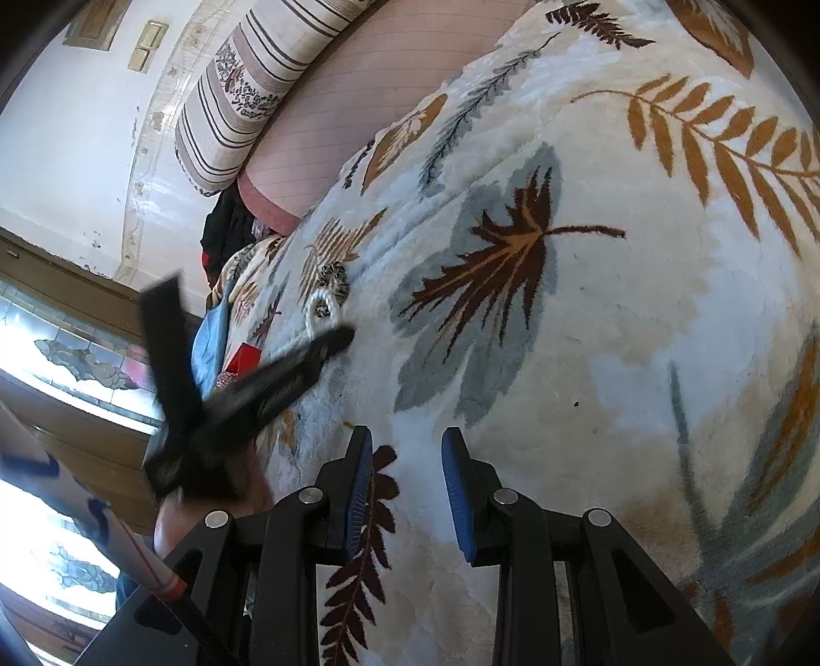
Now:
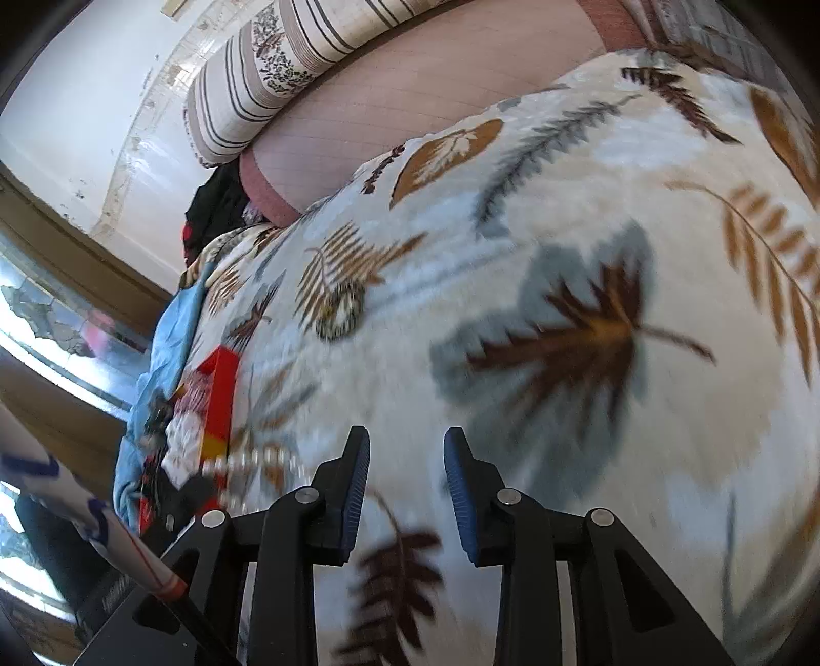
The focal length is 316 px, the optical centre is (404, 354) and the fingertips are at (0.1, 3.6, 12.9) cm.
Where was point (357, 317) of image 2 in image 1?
[343, 290]
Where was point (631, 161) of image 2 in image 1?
[540, 92]
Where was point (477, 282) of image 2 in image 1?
[422, 234]
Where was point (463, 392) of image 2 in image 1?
[411, 325]
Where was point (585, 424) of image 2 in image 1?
[504, 326]
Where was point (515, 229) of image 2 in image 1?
[448, 183]
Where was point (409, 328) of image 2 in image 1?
[376, 287]
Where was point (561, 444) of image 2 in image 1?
[486, 348]
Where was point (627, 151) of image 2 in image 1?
[539, 86]
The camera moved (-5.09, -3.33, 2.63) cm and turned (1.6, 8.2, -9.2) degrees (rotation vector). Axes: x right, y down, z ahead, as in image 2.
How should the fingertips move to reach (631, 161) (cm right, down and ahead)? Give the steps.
Same point in image 1: (540, 92)
Lens distortion: too large to triangulate
Depth ~ 14.6 cm
Right of the camera ~ 15.9 cm
Down from the camera ~ -13.6 cm
From the fingertips = (right, down, depth) - fingertips = (15.9, -13.6, 14.6) - (0.1, 3.6, 12.9) = (15.8, -17.2, 1.7) cm
If I closed now, would that point be between the fingertips? no
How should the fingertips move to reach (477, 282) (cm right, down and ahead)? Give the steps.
Same point in image 1: (422, 234)
Lens distortion: small
With the camera's turn undone = (422, 234) rotated by (-1.6, -8.2, 9.2) degrees = (395, 245)
Shift in x = 395 - 477 = -82 px
Pixels from centre = 395 - 404 = -9 px
Depth = (focal length * move right - pixels from centre * move ahead) / shift = (316 * (-5.09) - (-9) * 2.63) / (-82) = (-1608.44 - (-23.67)) / (-82) = -1584.77 / (-82) = 19.3 cm
Right of the camera ~ 4.7 cm
Down from the camera ~ -4.6 cm
From the fingertips = (right, down, depth) - fingertips = (4.7, -4.6, 19.3) - (0.1, 3.6, 12.9) = (4.6, -8.2, 6.4) cm
If I closed now, would that point be between the fingertips? no
